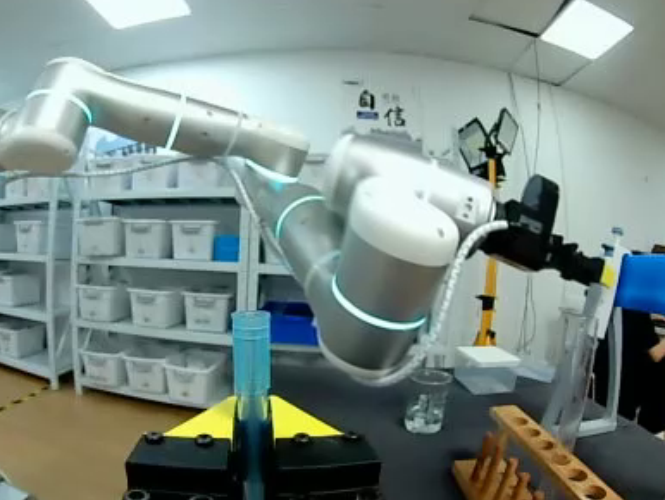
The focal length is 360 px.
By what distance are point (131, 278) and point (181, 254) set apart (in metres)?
0.73

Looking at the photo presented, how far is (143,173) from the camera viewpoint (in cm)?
199.9

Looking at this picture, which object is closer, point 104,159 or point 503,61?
point 104,159

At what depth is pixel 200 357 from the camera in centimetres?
210.2

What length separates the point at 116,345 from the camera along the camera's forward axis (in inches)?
82.75

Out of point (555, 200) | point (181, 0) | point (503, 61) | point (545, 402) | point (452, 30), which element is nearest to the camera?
point (555, 200)

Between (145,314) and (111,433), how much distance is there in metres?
0.75

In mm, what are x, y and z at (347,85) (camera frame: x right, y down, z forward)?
(154, -1225, 2541)

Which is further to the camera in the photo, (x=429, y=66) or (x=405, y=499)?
(x=429, y=66)

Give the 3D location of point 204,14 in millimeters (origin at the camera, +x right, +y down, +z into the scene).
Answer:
(-789, -1654, 2029)

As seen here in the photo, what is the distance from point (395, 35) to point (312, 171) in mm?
1325

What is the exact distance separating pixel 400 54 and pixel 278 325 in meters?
2.23

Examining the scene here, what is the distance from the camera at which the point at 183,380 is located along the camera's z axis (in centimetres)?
188.1

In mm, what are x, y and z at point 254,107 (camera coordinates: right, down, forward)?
(-542, -1060, 2511)

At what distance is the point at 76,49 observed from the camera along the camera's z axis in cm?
207.4

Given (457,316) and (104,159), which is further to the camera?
(457,316)

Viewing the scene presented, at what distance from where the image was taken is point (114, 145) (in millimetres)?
2439

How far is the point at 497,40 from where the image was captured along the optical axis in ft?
7.25

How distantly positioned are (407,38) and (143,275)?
8.679ft

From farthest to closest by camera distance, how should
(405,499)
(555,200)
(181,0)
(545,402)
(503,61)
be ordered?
(503,61)
(181,0)
(545,402)
(555,200)
(405,499)

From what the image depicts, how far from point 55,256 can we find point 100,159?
0.77 m

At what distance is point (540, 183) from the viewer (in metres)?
0.38

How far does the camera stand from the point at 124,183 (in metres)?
1.99
